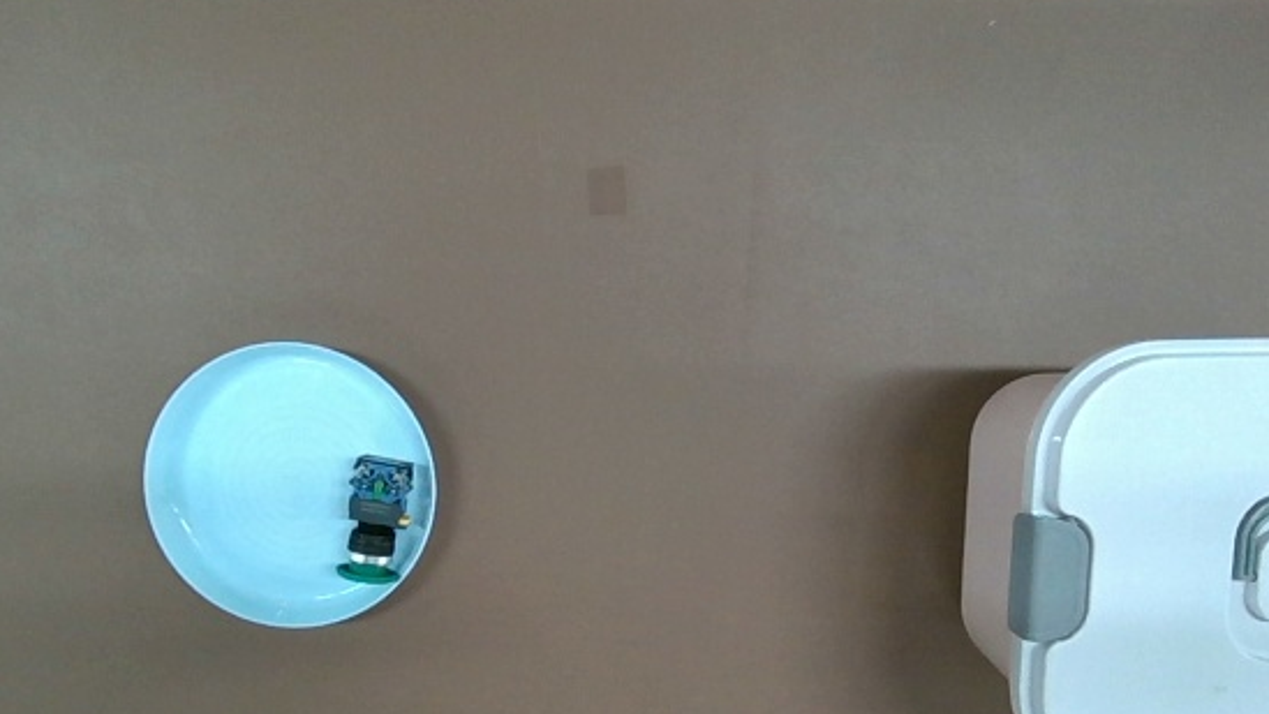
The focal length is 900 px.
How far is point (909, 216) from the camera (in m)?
0.57
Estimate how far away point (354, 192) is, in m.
0.56
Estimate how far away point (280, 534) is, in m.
0.58
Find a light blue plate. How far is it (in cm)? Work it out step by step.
Position in the image: (257, 440)
Edge pixels: (288, 343), (288, 627)
Apparent span = 627 - 343 = 284 px
Physical span ≈ 18.3 cm
Depth = focal length × physical span / apparent span = 900 × 18.3 / 284 = 58.0 cm
